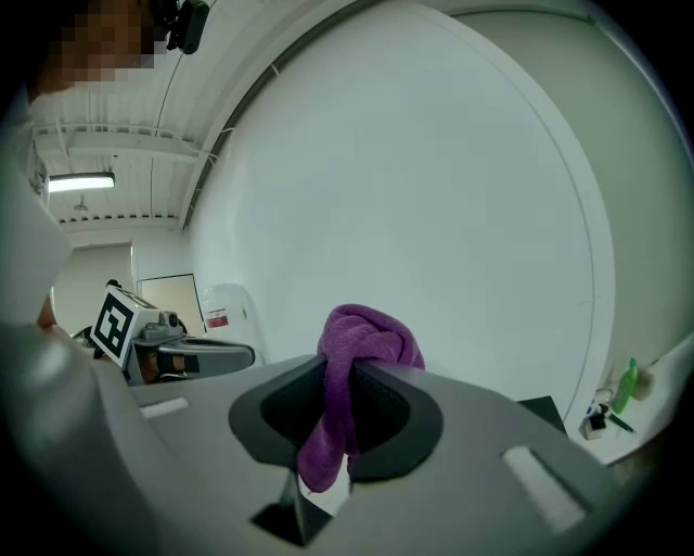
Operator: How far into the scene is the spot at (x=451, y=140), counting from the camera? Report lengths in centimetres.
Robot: 34.1 cm
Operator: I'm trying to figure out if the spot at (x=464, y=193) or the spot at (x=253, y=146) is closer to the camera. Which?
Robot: the spot at (x=464, y=193)
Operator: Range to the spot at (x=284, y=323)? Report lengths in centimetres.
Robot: 79.1 cm
